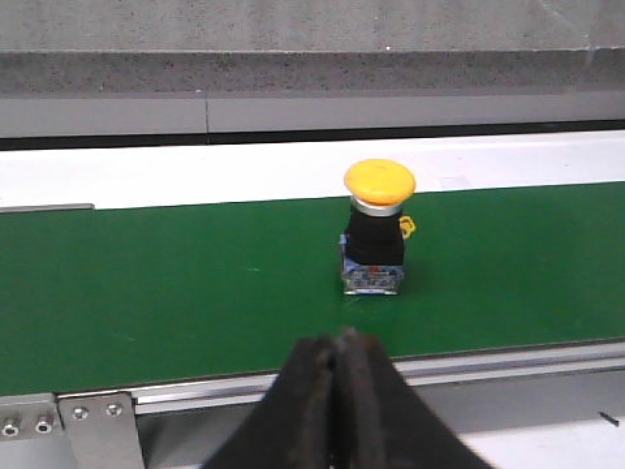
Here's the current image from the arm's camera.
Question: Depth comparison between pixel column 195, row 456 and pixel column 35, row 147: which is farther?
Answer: Pixel column 35, row 147.

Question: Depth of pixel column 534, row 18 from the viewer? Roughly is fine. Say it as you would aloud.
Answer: Six hundred sixty-eight millimetres.

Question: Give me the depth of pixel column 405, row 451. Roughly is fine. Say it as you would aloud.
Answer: Seventy-seven millimetres.

